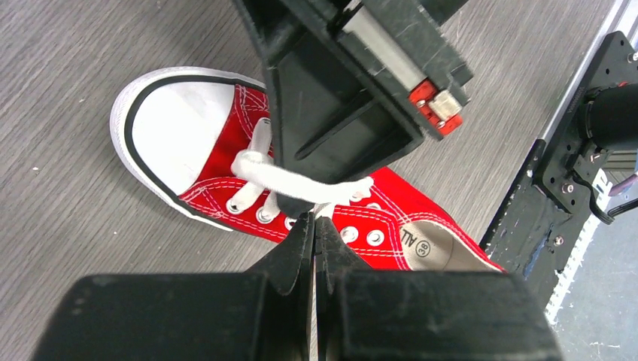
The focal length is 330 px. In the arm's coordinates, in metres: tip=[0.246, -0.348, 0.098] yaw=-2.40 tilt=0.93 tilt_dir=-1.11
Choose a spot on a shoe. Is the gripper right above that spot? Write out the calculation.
Shoe: pixel (191, 122)
Going straight down, the gripper lands at: (272, 208)
Offset right in the image ≈ -0.052 m
Offset up in the image ≈ 0.048 m
Image right, in the arm's axes = (cos(yaw), sin(yaw)) = (cos(-2.40), sin(-2.40)) = (-0.737, -0.675)
Image up, in the arm's axes = (-sin(yaw), cos(yaw)) = (0.675, -0.737)
Move = offset right × image right + offset up × image up = -0.052 × (-0.737, -0.675) + 0.048 × (0.675, -0.737) = (0.071, 0.000) m
New position = tip + move = (0.246, -0.348) + (0.071, 0.000) = (0.317, -0.348) m
Length of the move = √(0.071² + 0.000²) = 0.071 m
Lined up (within 0.02 m)? 0.071 ≥ 0.02, so no
